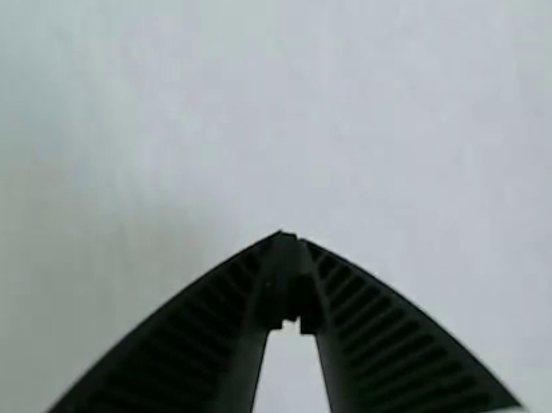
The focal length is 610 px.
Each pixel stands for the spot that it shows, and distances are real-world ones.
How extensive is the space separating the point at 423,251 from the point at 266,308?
0.101 meters

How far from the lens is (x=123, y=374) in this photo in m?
0.093

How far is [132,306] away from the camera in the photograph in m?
0.213

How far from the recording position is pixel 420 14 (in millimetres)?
209

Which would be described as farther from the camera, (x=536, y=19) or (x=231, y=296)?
(x=536, y=19)

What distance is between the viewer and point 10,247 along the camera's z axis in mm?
224

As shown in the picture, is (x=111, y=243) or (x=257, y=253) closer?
(x=257, y=253)

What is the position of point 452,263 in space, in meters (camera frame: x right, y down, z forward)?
(0.059, 0.019, 0.203)

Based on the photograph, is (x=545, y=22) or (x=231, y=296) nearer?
(x=231, y=296)

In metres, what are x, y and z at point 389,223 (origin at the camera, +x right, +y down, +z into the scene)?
(0.039, 0.006, 0.207)

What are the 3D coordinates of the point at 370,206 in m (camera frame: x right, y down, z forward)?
(0.033, 0.000, 0.209)

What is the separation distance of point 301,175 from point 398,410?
0.134 m

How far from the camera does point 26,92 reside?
22.7 cm

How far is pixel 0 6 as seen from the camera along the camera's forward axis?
0.231 metres

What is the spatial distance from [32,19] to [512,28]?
17.5cm

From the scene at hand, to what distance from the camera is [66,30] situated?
227mm

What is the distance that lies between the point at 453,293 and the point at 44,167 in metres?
0.149

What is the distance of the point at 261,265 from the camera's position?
0.398ft

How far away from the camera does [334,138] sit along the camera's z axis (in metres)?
0.213

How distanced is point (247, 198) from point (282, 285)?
94mm

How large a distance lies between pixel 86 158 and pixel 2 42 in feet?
0.185
